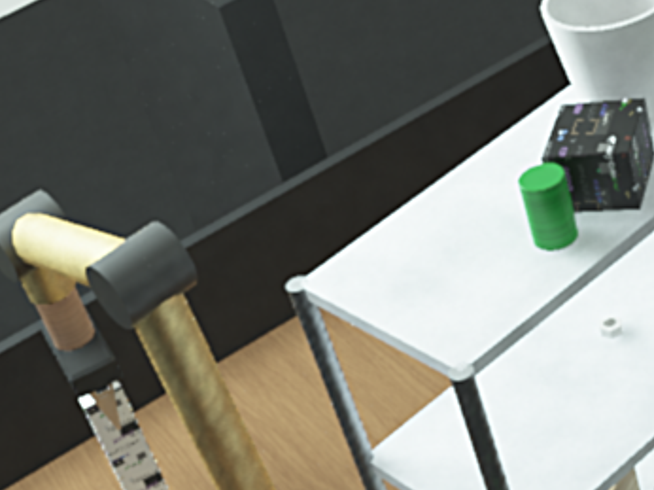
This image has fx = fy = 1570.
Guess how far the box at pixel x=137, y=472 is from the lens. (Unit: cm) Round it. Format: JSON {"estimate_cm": 179}
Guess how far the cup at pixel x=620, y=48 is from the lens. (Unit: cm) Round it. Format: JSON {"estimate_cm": 102}
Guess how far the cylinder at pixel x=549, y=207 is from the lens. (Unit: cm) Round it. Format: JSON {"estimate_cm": 96}
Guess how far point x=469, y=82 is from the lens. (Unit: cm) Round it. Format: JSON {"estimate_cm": 215}
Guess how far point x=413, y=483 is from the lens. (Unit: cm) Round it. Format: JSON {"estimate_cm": 109}
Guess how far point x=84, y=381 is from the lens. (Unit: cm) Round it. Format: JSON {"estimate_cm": 166}
